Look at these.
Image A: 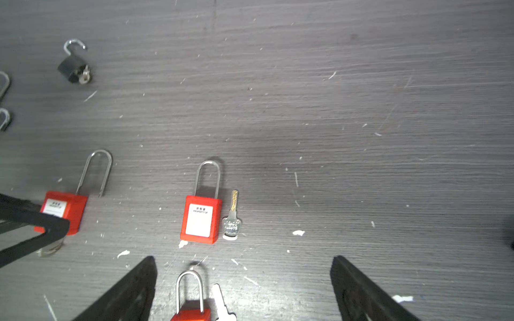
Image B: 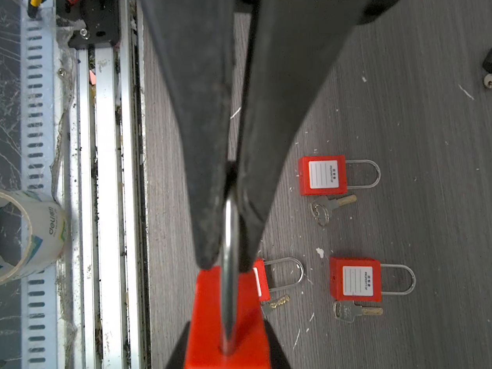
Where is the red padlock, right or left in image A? Left
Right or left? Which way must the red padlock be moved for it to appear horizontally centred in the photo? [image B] Left
